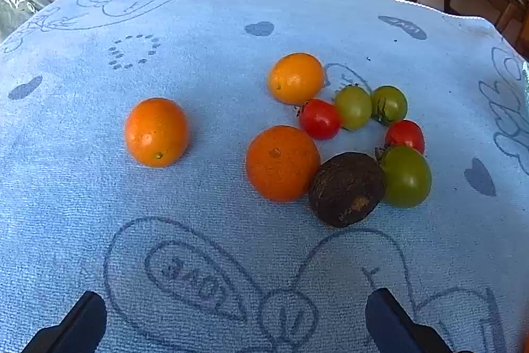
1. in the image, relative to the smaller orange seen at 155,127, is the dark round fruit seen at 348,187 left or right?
Right
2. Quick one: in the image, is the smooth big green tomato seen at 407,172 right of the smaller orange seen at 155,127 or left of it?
Right
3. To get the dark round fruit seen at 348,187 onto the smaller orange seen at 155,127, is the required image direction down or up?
Up
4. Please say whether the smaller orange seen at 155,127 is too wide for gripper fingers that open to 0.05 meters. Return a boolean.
False
